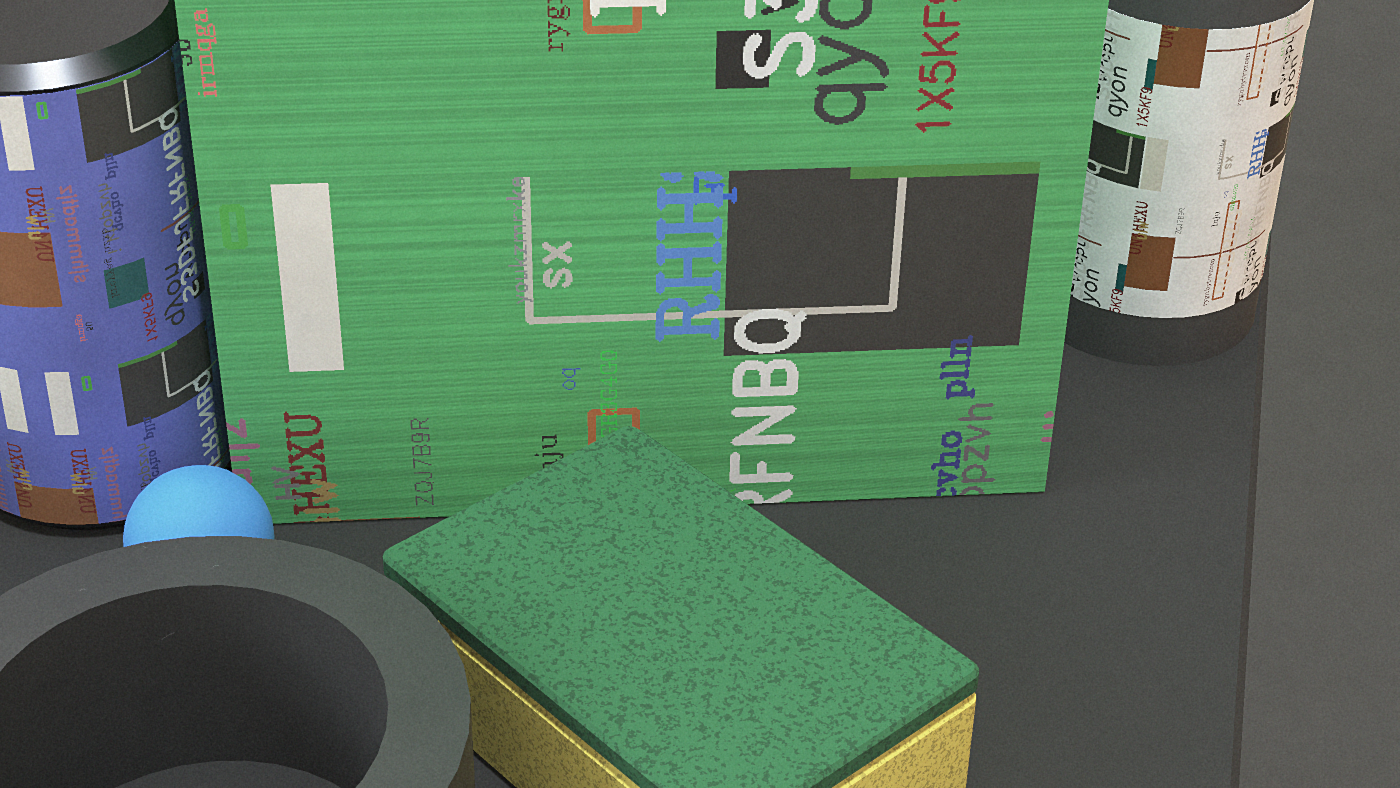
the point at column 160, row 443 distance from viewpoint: 0.550 m
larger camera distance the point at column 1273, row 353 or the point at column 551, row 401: The point at column 1273, row 353
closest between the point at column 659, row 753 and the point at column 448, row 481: The point at column 659, row 753
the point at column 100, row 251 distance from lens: 0.515 m
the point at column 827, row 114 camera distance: 0.511 m
